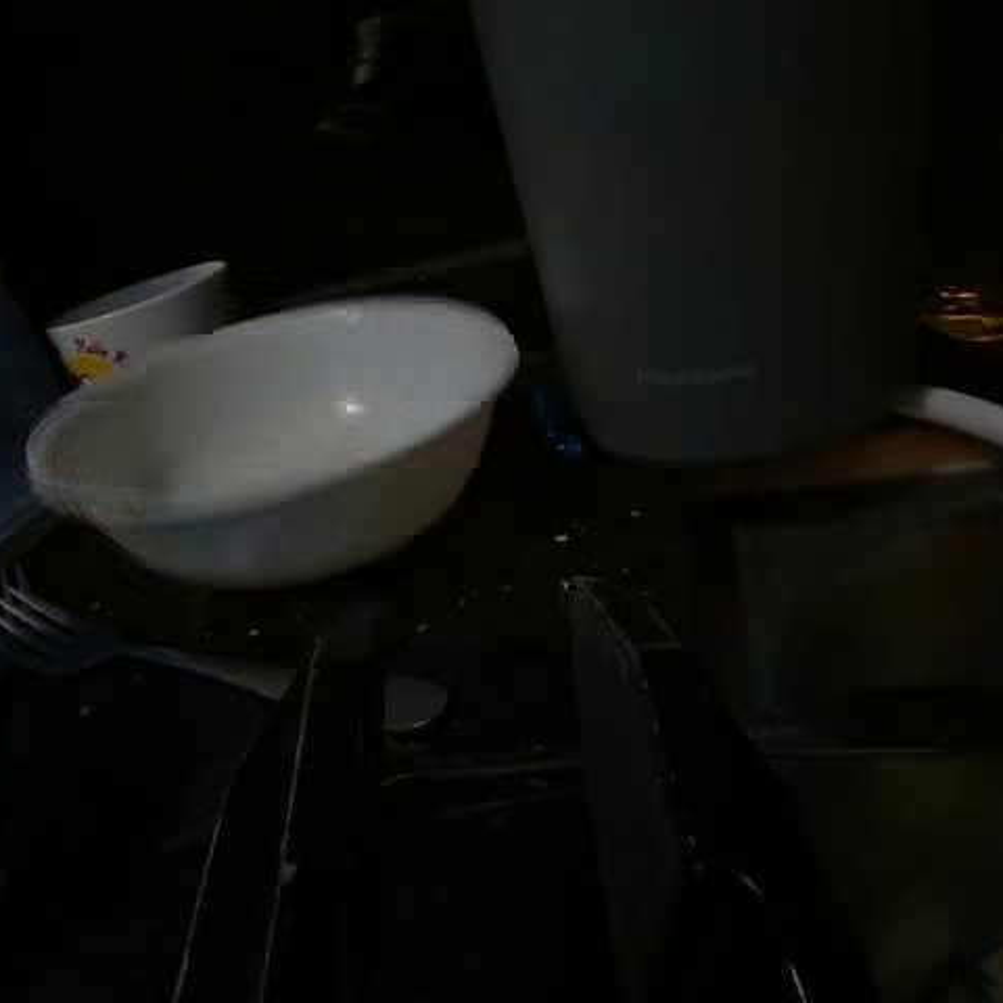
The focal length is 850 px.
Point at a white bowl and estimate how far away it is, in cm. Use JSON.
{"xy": [278, 439], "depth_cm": 32.5}
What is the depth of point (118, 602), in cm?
28.5
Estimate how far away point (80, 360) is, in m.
0.36
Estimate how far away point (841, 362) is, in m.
0.24
